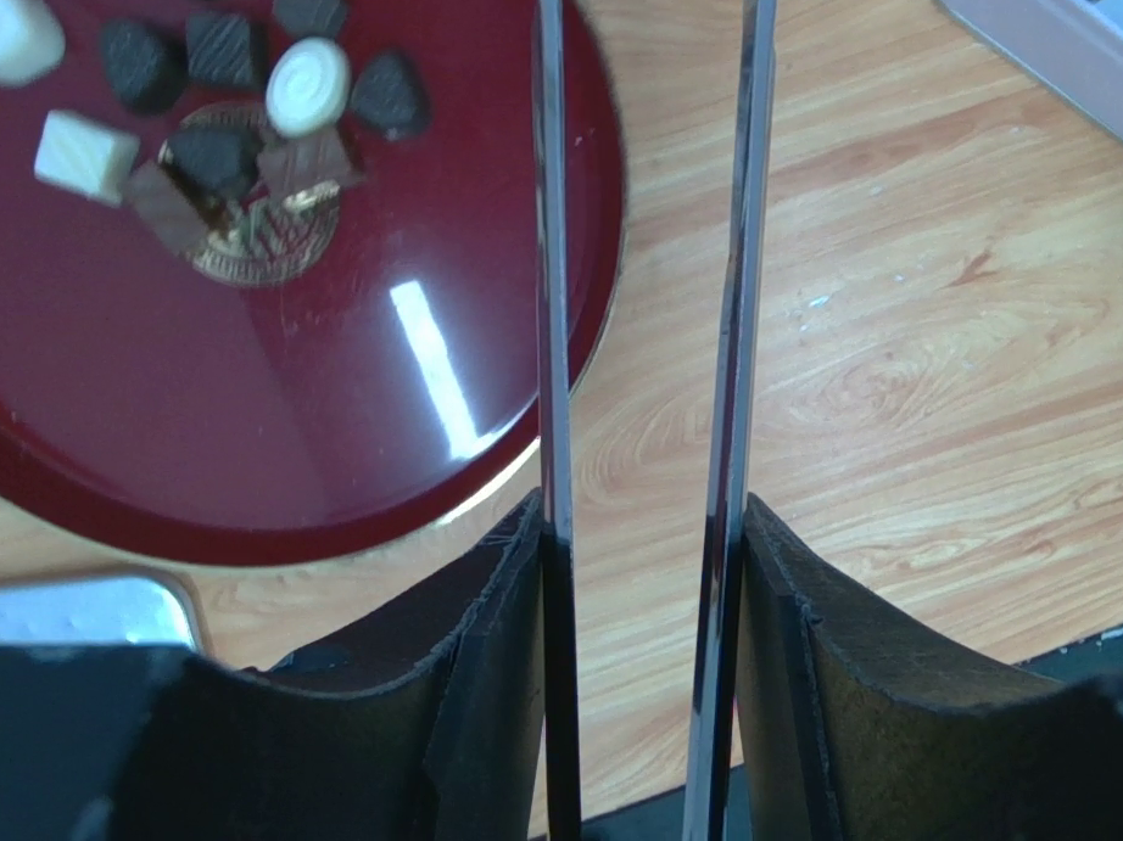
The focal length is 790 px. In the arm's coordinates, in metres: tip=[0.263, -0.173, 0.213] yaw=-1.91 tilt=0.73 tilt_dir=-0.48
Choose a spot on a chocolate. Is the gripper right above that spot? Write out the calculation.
Chocolate: pixel (179, 222)
Going straight down, the gripper lands at: (591, 380)
Offset right in the image ~ -0.160 m
Offset up in the image ~ 0.065 m
Image right, in the arm's axes = (cos(yaw), sin(yaw)) = (cos(-1.91), sin(-1.91)) = (-0.333, -0.943)
Image up, in the arm's axes = (-sin(yaw), cos(yaw)) = (0.943, -0.333)
Move = offset right * image right + offset up * image up = -0.160 * (-0.333, -0.943) + 0.065 * (0.943, -0.333) = (0.115, 0.129) m
Goal = tip + move = (0.263, -0.173) + (0.115, 0.129) = (0.378, -0.044) m
Distance to move = sqrt(0.115**2 + 0.129**2) = 0.173 m
Lined up (within 0.02 m)? 0.173 >= 0.02, so no
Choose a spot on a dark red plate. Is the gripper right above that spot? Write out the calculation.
Dark red plate: pixel (228, 425)
Going straight down, the gripper lands at: (591, 380)
Offset right in the image ~ -0.154 m
Offset up in the image ~ -0.018 m
Image right, in the arm's axes = (cos(yaw), sin(yaw)) = (cos(-1.91), sin(-1.91)) = (-0.333, -0.943)
Image up, in the arm's axes = (-sin(yaw), cos(yaw)) = (0.943, -0.333)
Move = offset right * image right + offset up * image up = -0.154 * (-0.333, -0.943) + (-0.018) * (0.943, -0.333) = (0.034, 0.151) m
Goal = tip + move = (0.263, -0.173) + (0.034, 0.151) = (0.297, -0.022) m
Distance to move = sqrt(0.034**2 + 0.151**2) = 0.155 m
Lined up (within 0.02 m)? 0.155 >= 0.02, so no
